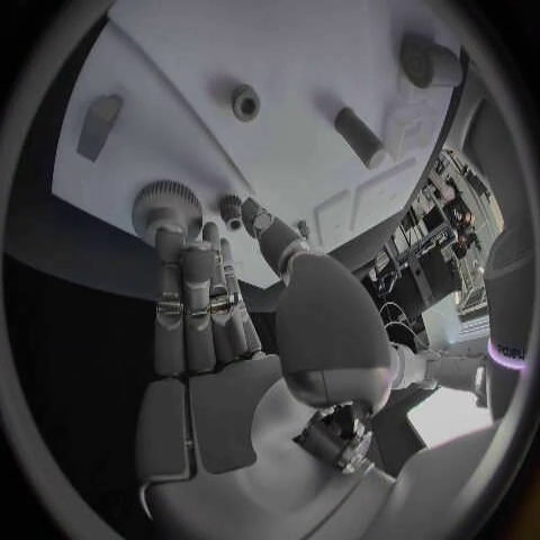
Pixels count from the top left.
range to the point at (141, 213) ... 89mm
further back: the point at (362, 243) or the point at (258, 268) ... The point at (362, 243)
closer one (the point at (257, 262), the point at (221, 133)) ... The point at (221, 133)
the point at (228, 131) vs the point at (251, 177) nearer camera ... The point at (228, 131)
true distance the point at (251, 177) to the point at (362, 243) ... 385mm
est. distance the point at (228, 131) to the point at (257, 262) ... 184mm
